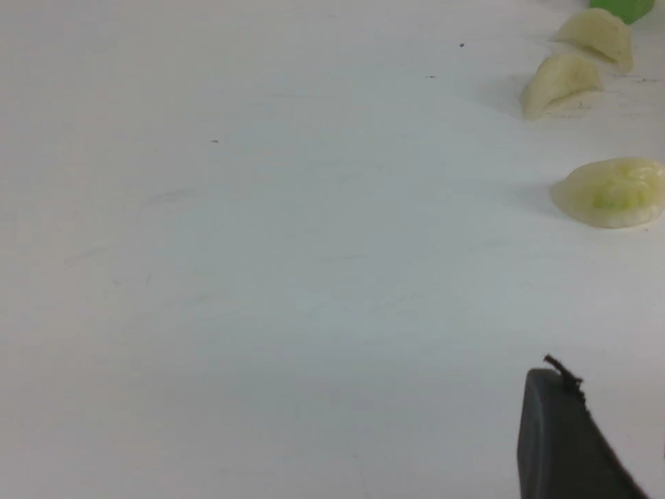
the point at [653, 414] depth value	22.0cm.
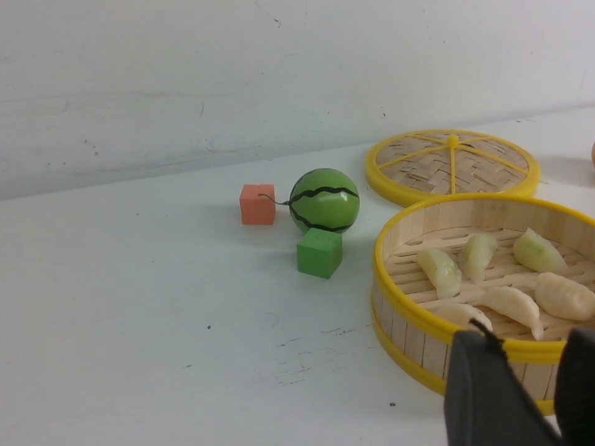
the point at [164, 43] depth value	70.0cm.
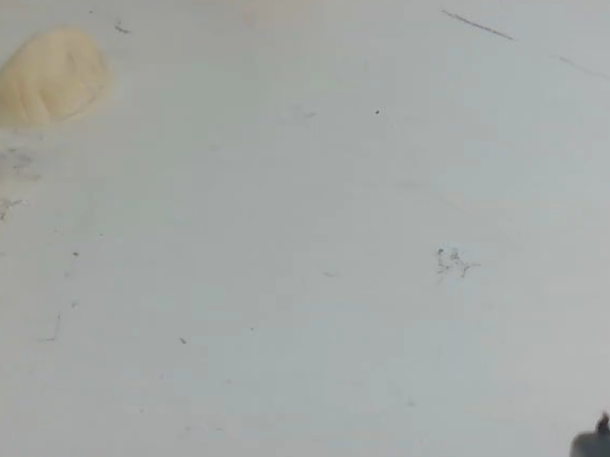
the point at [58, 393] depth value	29.2cm.
